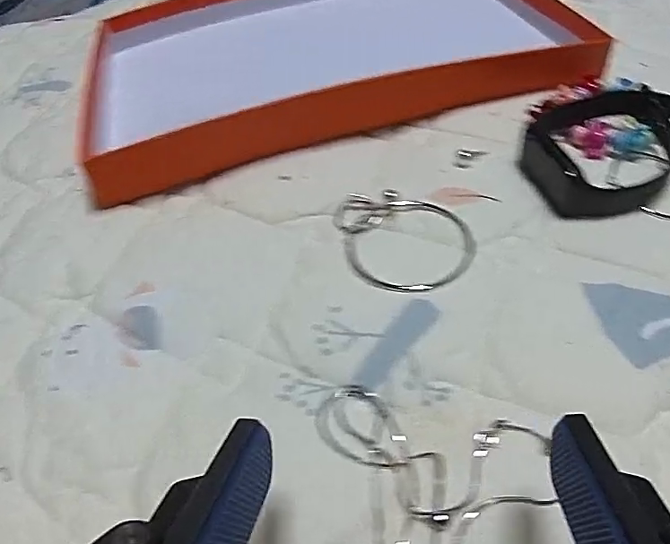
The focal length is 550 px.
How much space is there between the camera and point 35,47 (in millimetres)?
405

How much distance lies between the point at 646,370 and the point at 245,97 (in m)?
0.260

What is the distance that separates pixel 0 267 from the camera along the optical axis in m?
0.246

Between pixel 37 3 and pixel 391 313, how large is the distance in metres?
1.613

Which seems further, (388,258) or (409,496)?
(388,258)

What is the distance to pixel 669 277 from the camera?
7.79 inches

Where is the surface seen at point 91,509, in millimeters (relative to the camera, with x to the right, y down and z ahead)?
(-84, 78, 160)

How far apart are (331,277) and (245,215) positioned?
0.058 meters

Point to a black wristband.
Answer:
(598,166)

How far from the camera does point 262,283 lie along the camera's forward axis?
0.729 ft

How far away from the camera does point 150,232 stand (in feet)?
0.825

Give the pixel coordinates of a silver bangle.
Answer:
[410,246]

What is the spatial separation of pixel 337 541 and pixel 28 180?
0.880ft

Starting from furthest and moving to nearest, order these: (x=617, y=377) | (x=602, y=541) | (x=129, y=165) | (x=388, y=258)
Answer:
1. (x=129, y=165)
2. (x=388, y=258)
3. (x=617, y=377)
4. (x=602, y=541)

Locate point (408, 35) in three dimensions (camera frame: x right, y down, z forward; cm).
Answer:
(4.6, -16.1, 35.0)

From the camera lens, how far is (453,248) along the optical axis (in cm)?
22.2

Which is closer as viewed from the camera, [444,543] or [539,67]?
[444,543]

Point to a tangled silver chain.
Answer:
(419, 493)

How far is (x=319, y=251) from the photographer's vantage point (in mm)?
230

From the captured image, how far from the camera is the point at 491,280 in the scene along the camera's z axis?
20.9cm

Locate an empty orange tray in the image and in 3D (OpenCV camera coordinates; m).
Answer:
(338, 107), at (0.001, -0.085, 0.278)
